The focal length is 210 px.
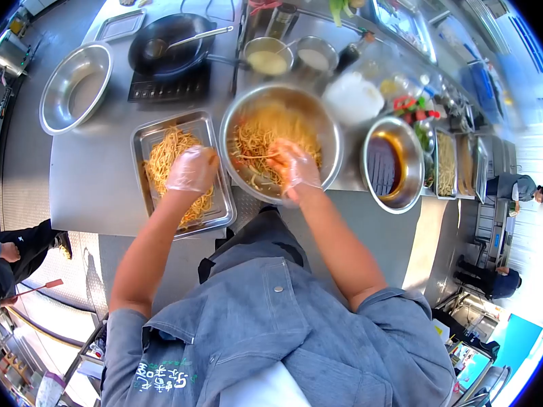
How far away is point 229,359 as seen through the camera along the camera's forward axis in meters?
0.177

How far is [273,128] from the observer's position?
60.4 centimetres

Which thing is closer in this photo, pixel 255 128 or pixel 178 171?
pixel 178 171

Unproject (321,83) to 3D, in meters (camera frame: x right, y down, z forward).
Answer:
(0.195, -0.460, 0.692)

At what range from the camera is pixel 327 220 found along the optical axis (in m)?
0.395

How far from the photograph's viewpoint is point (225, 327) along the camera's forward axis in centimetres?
24.3

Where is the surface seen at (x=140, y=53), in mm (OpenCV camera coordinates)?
(-438, -511, 463)

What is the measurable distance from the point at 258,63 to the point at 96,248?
1710mm

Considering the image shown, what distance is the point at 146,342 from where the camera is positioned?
0.198 m

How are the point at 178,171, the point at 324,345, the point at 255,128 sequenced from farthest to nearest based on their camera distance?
the point at 255,128 > the point at 178,171 > the point at 324,345

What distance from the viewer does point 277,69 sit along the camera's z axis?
23.44 inches

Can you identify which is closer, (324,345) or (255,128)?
(324,345)

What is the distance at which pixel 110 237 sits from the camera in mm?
1227

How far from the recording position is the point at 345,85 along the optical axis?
0.517m

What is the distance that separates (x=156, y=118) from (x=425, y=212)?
2567 mm

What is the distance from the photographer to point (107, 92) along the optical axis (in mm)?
534

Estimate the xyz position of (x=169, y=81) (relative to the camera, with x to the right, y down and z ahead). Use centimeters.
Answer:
(-32.5, -39.8, 53.6)

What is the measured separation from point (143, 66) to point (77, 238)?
156.6cm

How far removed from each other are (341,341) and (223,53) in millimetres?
915

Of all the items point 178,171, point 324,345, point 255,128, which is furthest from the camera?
point 255,128

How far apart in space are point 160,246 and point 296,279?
24.8cm

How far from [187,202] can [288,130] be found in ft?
1.288
